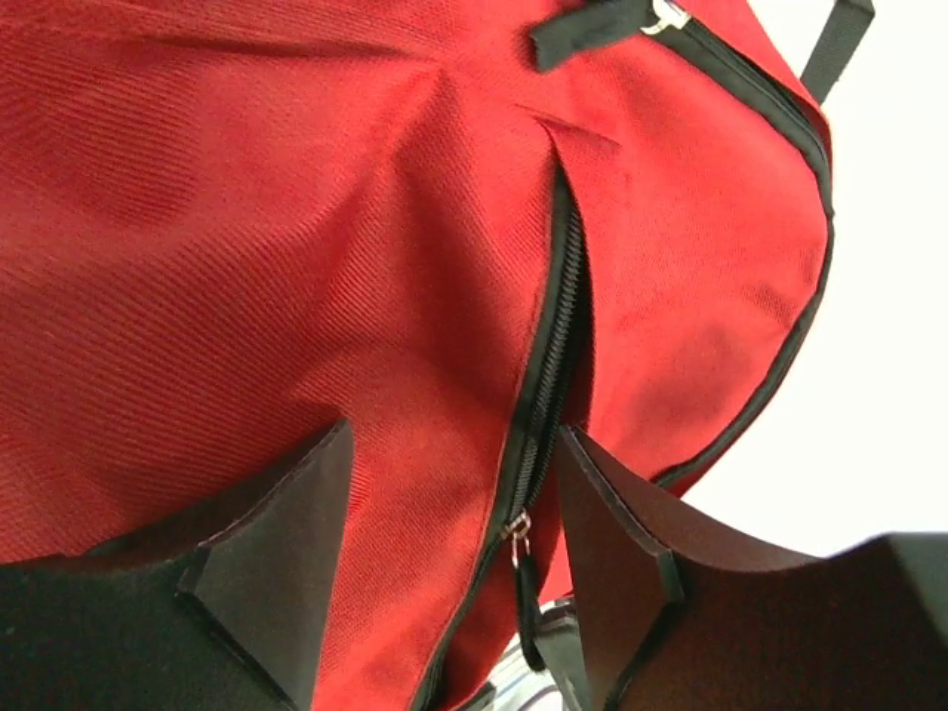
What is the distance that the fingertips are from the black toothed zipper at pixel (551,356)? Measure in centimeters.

3.6

